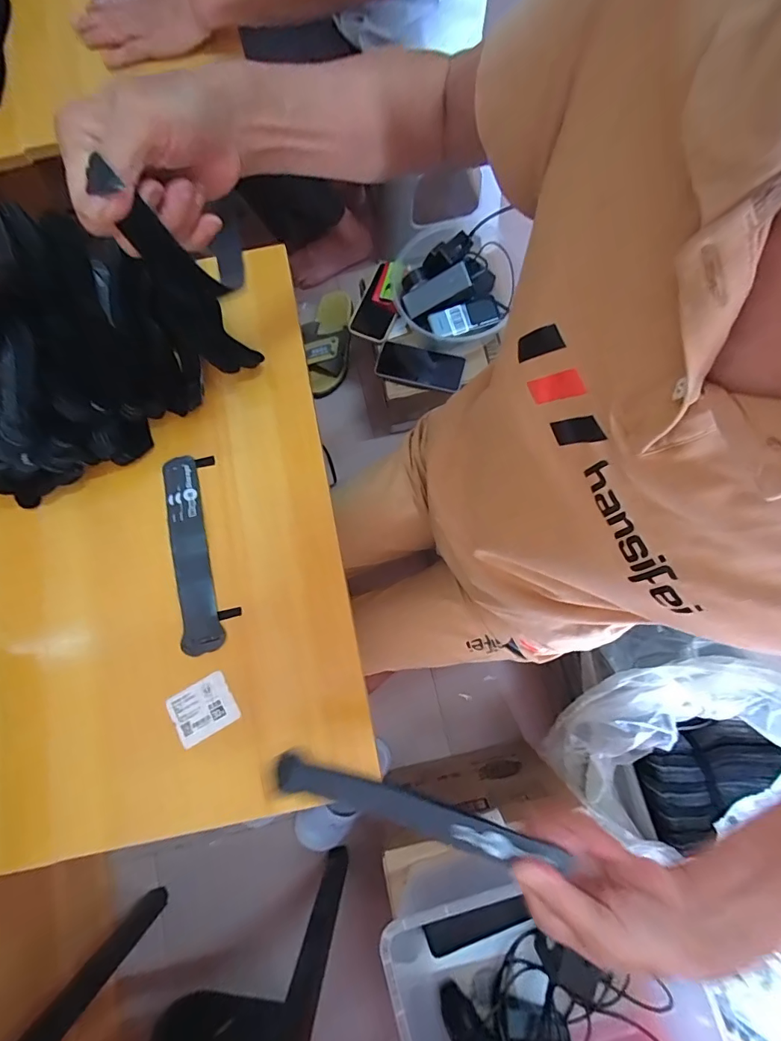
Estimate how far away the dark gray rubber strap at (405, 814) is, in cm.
27.8
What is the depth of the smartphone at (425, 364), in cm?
81.2
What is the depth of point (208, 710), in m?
0.401
